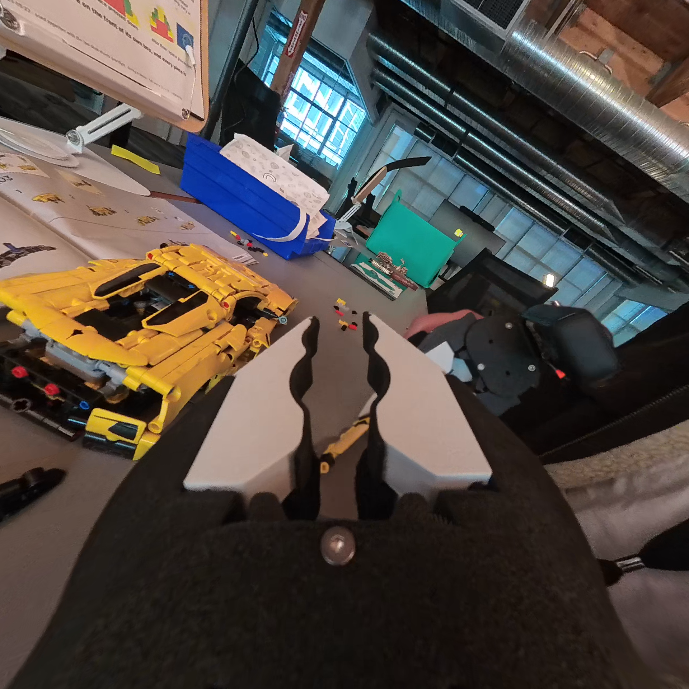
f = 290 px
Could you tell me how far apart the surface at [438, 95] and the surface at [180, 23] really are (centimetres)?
Close to 591.2cm.

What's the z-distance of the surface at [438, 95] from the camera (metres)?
The camera is 4.716m from the surface at [438, 95].

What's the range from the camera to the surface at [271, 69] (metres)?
Looks like 4.998m.

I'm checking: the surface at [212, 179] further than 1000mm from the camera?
no

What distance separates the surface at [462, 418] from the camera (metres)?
It's 0.079m away.

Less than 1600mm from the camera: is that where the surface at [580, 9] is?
no

